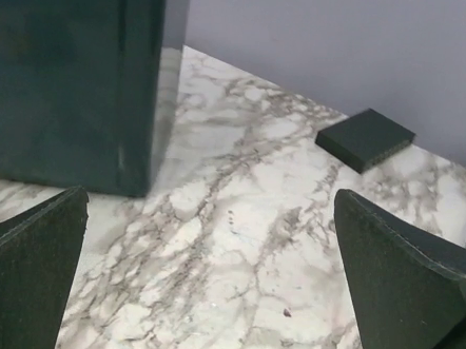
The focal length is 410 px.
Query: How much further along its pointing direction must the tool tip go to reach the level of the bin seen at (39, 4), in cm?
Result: ~26.2 centimeters
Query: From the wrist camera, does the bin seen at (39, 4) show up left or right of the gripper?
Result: left
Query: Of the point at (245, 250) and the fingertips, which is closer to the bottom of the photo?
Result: the point at (245, 250)
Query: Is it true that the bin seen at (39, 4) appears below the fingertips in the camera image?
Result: no
